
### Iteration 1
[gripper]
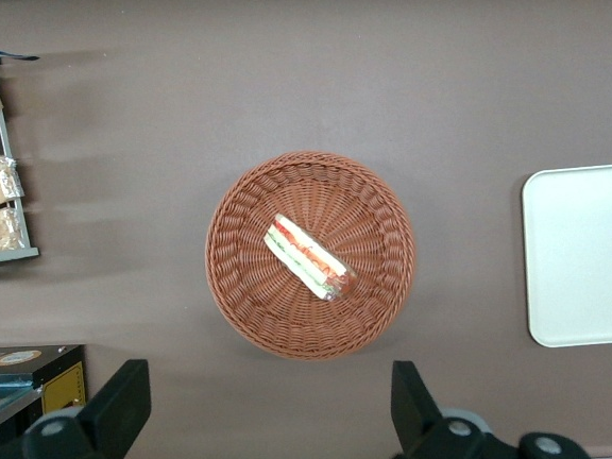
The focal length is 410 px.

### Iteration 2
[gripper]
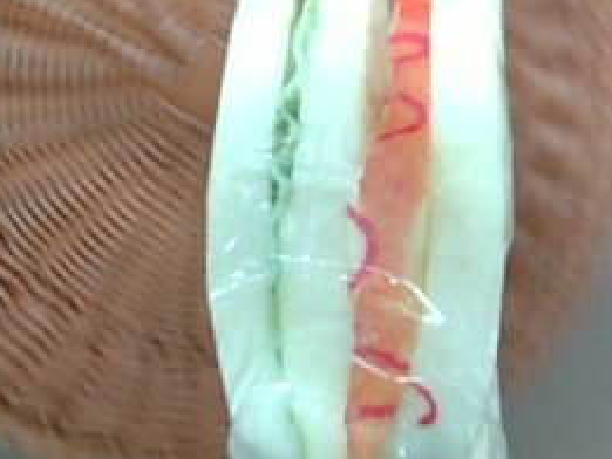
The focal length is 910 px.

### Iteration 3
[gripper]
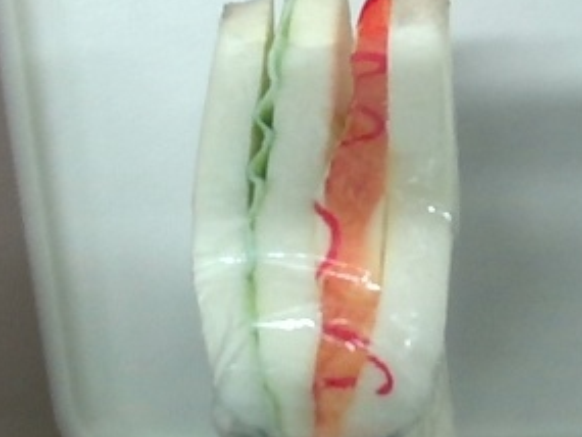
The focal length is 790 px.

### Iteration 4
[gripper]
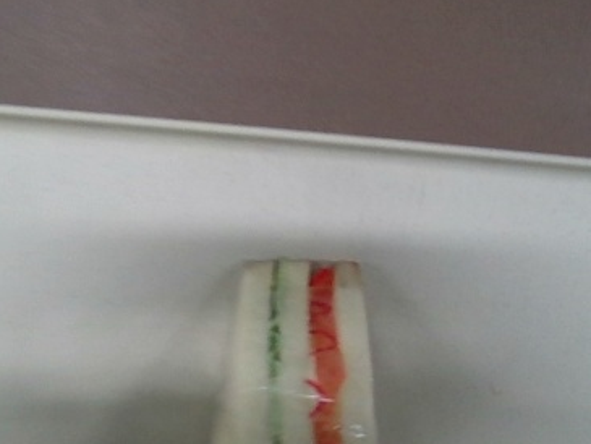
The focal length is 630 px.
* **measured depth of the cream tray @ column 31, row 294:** 25.2 cm
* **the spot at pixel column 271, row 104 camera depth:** 26.0 cm
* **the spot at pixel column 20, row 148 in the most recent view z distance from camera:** 24.5 cm
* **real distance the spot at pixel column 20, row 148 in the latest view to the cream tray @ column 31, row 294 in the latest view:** 5.9 cm
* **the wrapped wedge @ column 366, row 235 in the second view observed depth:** 13.8 cm
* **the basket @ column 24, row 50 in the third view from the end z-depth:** 35.6 cm
